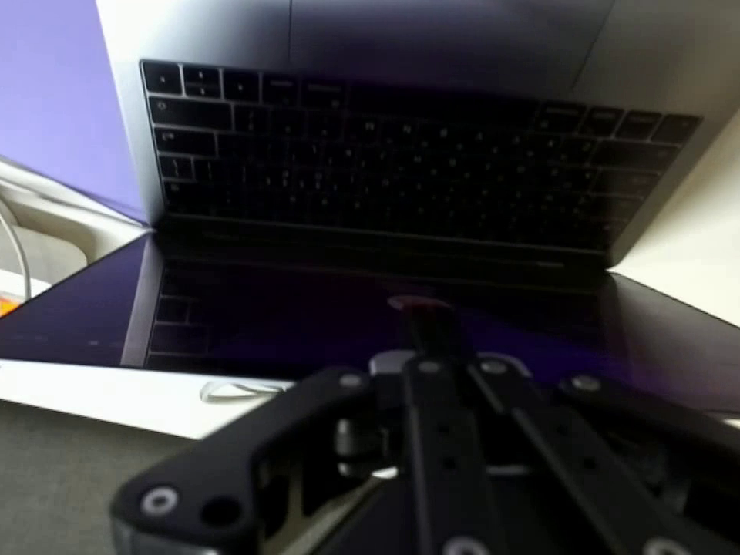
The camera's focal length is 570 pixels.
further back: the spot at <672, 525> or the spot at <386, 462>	the spot at <386, 462>
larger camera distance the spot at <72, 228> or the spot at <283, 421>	the spot at <72, 228>
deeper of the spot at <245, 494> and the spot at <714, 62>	the spot at <714, 62>
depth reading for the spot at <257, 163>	31 cm
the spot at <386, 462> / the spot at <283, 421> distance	3 cm
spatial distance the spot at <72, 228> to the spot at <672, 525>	38 cm
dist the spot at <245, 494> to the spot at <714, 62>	29 cm
